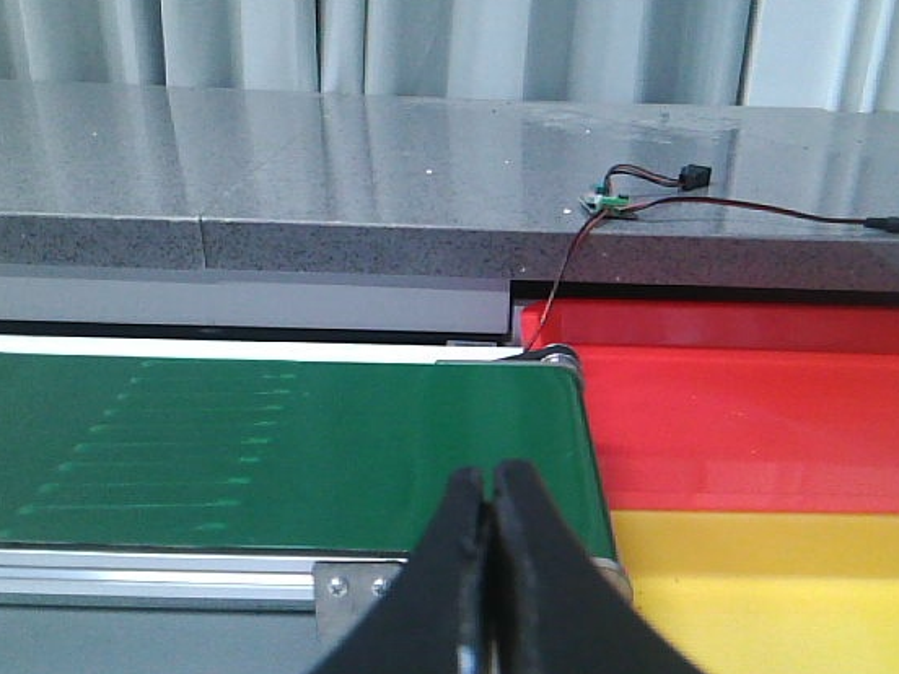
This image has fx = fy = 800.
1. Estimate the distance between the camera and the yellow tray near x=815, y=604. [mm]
363 mm
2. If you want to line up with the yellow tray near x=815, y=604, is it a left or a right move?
Right
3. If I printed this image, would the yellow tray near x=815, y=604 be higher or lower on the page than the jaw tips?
Lower
